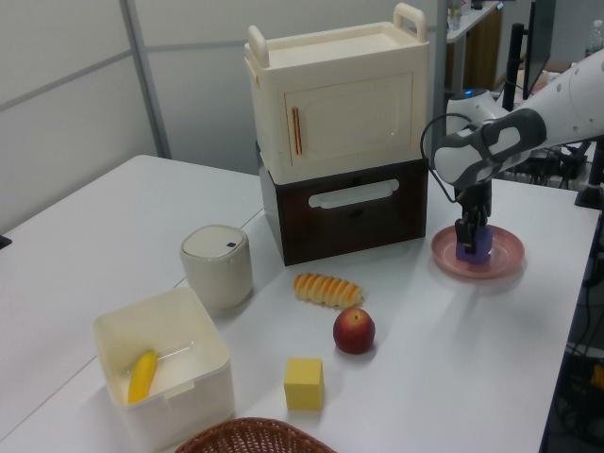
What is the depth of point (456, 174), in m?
1.004
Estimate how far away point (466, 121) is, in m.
1.078
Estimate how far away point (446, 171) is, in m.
1.017
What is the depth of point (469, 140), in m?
0.955
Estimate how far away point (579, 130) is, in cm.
81.1
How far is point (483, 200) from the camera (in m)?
1.174
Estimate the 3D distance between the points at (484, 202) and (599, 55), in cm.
45.6
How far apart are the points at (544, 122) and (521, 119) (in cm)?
3.2
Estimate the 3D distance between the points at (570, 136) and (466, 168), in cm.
19.0
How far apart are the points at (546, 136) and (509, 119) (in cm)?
6.1
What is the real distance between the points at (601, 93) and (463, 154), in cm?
26.1
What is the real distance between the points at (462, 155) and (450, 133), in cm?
15.2
